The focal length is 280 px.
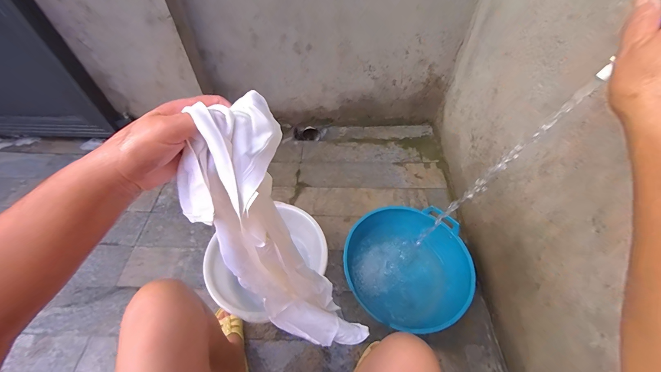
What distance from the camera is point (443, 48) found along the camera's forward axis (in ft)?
3.822

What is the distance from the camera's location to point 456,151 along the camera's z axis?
46.72 inches

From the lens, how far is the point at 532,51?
2.459 ft

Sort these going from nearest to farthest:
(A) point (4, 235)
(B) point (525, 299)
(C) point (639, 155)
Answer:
(C) point (639, 155)
(A) point (4, 235)
(B) point (525, 299)

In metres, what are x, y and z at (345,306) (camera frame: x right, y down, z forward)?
(0.052, 0.407, 0.946)

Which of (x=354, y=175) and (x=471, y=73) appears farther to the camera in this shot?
(x=354, y=175)

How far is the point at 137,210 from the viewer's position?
116.2 centimetres

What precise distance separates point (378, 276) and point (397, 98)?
866 millimetres

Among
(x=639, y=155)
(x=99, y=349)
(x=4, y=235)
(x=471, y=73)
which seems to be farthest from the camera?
(x=471, y=73)

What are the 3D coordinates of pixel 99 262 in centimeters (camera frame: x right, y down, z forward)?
(-86.1, 28.6, 104.8)

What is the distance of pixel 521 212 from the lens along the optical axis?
779 mm

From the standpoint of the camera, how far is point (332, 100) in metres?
1.385

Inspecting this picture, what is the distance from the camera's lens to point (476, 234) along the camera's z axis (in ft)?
3.332

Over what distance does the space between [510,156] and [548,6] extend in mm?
518

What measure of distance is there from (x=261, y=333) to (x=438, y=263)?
615mm

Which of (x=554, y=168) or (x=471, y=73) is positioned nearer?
(x=554, y=168)

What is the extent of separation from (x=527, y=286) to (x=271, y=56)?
1213mm

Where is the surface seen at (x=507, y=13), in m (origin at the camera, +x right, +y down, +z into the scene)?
(0.551, -0.537, 0.874)

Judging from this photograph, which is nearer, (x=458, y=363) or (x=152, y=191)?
(x=458, y=363)

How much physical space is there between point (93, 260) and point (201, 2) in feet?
3.364

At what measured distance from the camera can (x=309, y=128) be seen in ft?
5.034

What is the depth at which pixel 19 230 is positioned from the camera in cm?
22.6

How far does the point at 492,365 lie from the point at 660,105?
36.75 inches
